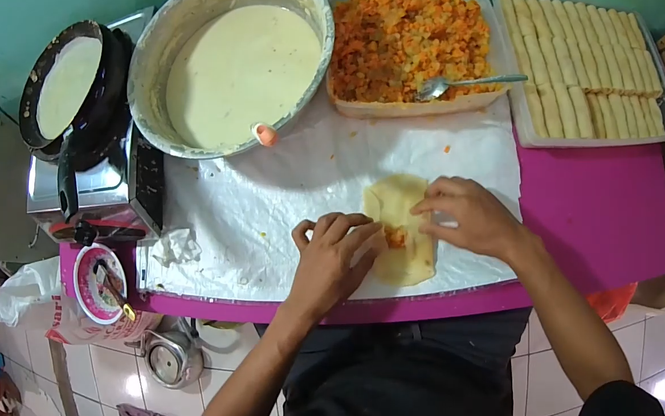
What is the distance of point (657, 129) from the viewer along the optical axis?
0.427 metres

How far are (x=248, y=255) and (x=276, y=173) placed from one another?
128 millimetres

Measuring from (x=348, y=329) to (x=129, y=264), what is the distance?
39.0 cm

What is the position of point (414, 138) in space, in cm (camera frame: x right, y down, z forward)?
(12.1, -10.3, 50.3)

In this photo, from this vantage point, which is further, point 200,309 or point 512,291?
point 200,309

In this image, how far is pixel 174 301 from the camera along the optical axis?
514 mm

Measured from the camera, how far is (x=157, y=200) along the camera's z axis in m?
0.506

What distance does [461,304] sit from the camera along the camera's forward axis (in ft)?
1.530

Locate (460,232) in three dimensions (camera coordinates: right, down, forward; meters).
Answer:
(0.154, 0.032, 0.404)

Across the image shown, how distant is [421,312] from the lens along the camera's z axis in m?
0.481

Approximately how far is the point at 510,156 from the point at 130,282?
658 millimetres

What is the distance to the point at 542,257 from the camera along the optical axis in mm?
350

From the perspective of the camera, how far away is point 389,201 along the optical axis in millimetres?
499

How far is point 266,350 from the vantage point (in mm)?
401

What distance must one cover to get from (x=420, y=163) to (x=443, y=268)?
0.513ft

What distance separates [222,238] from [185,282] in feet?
0.324

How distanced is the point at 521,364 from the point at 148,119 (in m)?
1.281

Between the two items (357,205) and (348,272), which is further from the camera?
(357,205)

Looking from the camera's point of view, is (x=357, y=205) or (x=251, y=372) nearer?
(x=251, y=372)

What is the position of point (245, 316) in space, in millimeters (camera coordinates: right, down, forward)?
(-137, 169, 516)

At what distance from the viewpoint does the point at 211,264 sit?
0.516 metres
